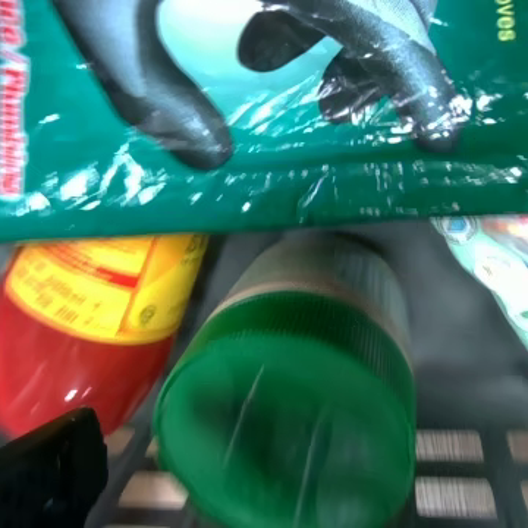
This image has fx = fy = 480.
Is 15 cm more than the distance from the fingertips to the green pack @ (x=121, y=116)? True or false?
True
